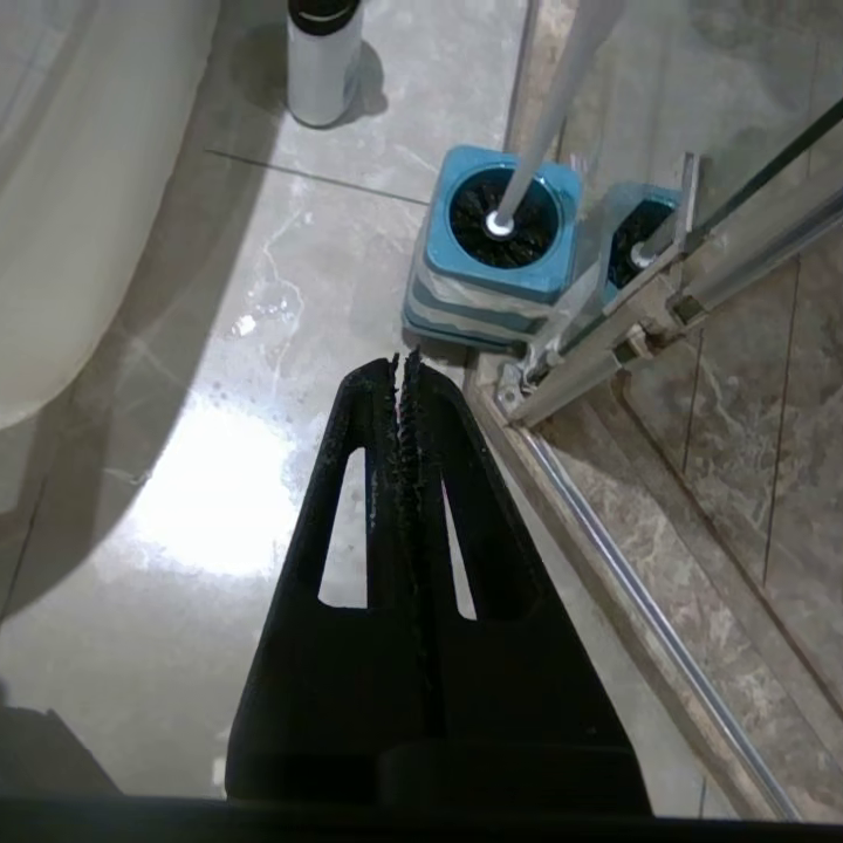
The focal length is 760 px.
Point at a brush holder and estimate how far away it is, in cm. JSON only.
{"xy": [486, 285], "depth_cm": 52.9}
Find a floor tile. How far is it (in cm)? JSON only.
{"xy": [439, 54], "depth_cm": 75.6}
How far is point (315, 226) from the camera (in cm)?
70.6
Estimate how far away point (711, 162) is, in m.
0.34
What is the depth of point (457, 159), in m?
0.54
